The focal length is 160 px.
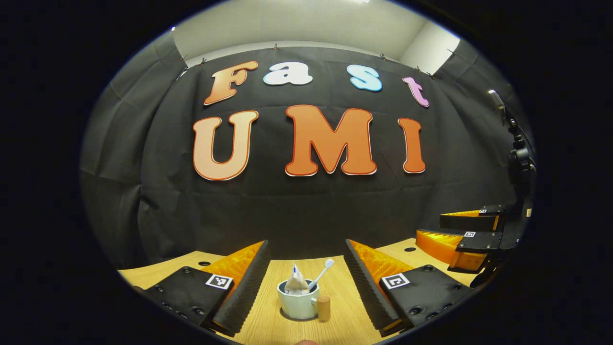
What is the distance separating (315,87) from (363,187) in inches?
21.62

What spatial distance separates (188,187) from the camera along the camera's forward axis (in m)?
0.526

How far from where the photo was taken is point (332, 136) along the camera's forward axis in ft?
1.878

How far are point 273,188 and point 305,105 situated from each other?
407 mm

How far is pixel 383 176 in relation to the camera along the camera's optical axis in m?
0.588

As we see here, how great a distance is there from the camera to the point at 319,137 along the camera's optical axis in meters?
0.568

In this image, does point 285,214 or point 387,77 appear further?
point 387,77

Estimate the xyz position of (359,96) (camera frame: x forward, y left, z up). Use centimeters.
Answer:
(61.3, -25.6, 44.0)

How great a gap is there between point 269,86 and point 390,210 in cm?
85.2

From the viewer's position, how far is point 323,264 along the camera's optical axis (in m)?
0.537

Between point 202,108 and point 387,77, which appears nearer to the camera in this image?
point 202,108

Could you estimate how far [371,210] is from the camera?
1.923 feet

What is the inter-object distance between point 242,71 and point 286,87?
0.329 meters

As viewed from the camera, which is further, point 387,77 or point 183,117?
point 387,77

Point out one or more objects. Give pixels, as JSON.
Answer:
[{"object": "cup", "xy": [298, 303]}, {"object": "wooden desk", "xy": [349, 316]}]

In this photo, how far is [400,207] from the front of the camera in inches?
23.66

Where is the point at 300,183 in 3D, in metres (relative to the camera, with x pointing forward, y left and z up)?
(0.559, 0.019, -0.026)

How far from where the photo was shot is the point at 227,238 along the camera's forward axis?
0.539m
